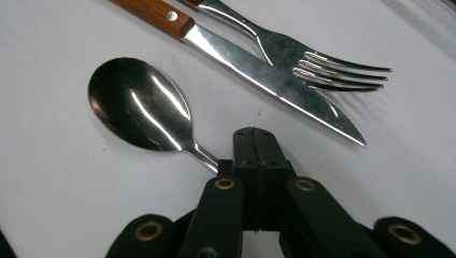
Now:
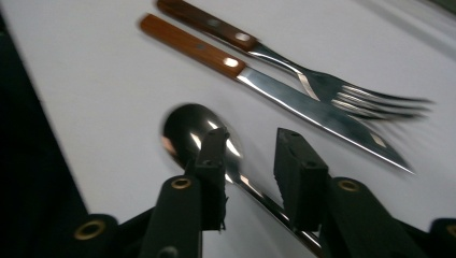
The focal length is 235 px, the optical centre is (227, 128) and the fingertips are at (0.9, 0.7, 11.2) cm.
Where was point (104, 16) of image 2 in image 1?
out of view
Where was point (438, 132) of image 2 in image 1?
[391, 102]
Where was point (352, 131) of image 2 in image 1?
[308, 102]
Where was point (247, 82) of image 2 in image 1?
[194, 42]
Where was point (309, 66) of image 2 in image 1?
[265, 25]
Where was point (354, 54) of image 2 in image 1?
[314, 13]
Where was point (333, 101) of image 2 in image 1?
[290, 68]
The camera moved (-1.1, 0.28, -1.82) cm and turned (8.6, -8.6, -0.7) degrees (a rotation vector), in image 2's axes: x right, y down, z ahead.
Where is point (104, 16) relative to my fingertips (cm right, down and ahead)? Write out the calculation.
Same point in image 1: out of view, so can't triangulate
Depth: about 20.5 cm
Right of the camera: about -10.9 cm
Down from the camera: about -9.9 cm
Offset = (right, down, depth) - fingertips = (-10.9, -9.9, 20.5) - (0.9, 0.7, 11.2) = (-11.8, -10.6, 9.3) cm
Between the fingers? no
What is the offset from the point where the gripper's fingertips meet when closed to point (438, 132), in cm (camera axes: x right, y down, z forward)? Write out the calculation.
Same point in image 1: (391, 102)
Lens distortion: small, but the shift is too small to rely on once the turn is undone
Depth: about 12.7 cm
Right of the camera = (x - centre x) * depth / focal length = (438 - 227) * 12.7 / 235 = 11.4 cm
Down from the camera = (y - centre y) * depth / focal length = (132 - 128) * 12.7 / 235 = 0.2 cm
Offset = (right, down, depth) - fingertips = (11.4, 0.2, 12.7) - (0.9, 0.7, 11.2) = (10.5, -0.5, 1.5) cm
Between the fingers? no
